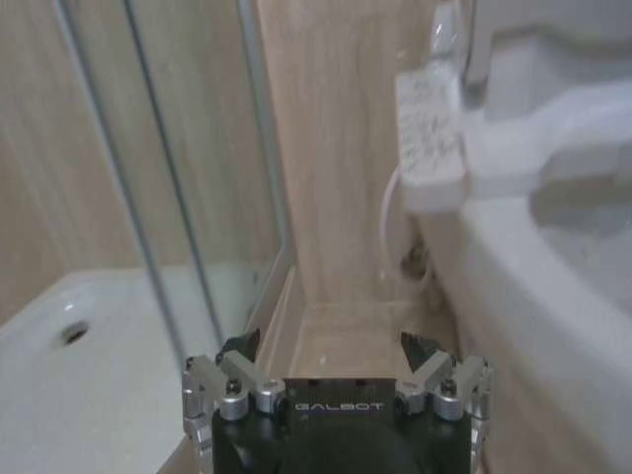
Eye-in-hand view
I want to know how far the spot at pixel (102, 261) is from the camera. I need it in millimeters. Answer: about 1066 mm
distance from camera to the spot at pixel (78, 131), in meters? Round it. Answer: about 0.94 m
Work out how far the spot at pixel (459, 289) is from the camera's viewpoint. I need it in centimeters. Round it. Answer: about 45 cm
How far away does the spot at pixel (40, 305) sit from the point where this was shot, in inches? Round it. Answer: about 41 in
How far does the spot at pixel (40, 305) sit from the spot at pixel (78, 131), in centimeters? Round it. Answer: about 45 cm
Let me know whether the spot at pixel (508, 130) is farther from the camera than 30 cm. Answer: yes
